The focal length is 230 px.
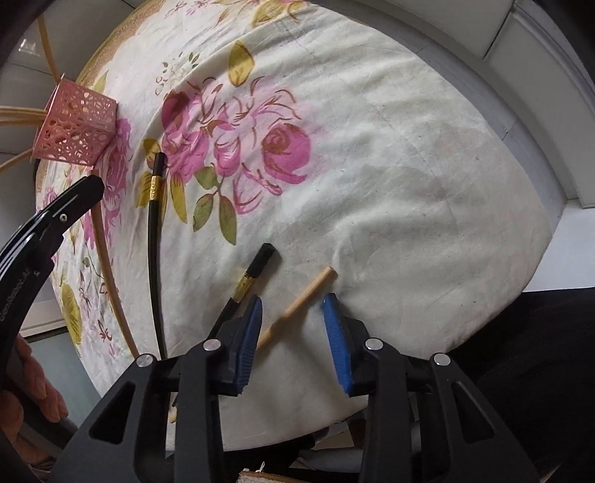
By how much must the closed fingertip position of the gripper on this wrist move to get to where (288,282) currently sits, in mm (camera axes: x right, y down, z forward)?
(-4, -15, 3)

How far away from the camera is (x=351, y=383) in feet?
0.211

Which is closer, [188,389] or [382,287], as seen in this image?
[188,389]

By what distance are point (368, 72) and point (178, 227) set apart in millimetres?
172

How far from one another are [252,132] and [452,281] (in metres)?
0.152

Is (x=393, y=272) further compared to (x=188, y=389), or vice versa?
(x=393, y=272)

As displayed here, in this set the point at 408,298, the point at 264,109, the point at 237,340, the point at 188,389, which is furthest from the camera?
the point at 264,109

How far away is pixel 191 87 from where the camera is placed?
0.480ft

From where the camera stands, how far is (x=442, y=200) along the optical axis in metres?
0.105

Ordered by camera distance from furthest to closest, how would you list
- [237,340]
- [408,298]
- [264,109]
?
[264,109] > [408,298] > [237,340]

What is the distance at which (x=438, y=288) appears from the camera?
0.352 feet

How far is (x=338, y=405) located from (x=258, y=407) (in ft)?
0.202

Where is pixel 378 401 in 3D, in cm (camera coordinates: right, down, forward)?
(2.4, 4.5, 5.2)

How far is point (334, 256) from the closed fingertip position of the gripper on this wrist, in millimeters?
37

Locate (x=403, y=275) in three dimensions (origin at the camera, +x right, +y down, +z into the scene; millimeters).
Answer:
(60, 16, 114)

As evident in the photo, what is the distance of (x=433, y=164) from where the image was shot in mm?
105

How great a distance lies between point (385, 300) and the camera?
0.383 ft

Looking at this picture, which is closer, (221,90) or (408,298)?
(408,298)

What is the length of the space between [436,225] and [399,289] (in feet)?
0.133

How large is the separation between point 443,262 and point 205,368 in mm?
123

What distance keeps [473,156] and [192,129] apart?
197 millimetres

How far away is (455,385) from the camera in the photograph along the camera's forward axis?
2.09 inches

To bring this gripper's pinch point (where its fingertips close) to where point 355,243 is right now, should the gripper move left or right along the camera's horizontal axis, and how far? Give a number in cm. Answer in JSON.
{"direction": "right", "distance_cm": 3.2}

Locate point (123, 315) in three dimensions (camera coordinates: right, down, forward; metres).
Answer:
(-0.131, 0.053, 0.134)

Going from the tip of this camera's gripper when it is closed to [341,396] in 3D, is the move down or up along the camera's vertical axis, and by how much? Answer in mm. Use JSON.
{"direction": "down", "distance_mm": 63}

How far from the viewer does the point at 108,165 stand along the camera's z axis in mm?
187
